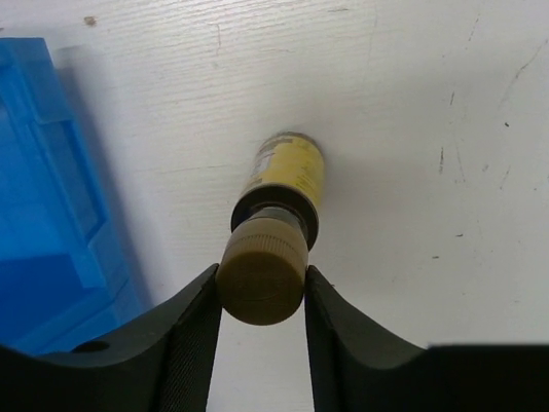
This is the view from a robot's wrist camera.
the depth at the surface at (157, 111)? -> 0.257 metres.
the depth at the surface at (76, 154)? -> 0.235 metres.
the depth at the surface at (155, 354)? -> 0.072 metres.
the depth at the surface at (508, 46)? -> 0.231 metres.
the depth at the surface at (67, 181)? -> 0.227 metres.
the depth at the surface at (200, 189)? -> 0.274 metres.
